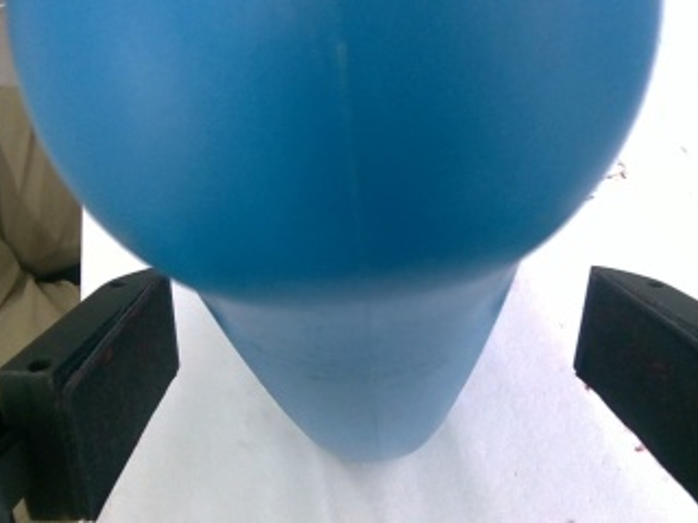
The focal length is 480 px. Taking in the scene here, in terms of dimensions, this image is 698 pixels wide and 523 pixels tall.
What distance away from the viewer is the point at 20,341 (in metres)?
0.302

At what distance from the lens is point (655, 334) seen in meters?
0.078

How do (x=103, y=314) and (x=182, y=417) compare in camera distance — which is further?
(x=182, y=417)

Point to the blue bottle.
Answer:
[339,164]

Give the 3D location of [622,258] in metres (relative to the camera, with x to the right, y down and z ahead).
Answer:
(0.112, -0.001, 0.197)

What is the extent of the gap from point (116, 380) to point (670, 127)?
0.252 metres

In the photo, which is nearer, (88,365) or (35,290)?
(88,365)

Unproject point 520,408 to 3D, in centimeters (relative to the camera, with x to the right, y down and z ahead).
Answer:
(6.2, 5.4, 17.5)

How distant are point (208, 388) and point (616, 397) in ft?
0.470

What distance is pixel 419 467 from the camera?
0.168 meters

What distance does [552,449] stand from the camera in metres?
0.168

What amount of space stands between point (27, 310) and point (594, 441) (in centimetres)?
34.9

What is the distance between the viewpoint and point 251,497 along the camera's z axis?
0.546 feet

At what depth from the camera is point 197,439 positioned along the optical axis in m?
0.176

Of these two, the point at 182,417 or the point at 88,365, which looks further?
the point at 182,417

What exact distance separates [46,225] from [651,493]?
432mm

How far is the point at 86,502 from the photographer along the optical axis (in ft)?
0.207

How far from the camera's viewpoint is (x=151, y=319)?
0.284 feet
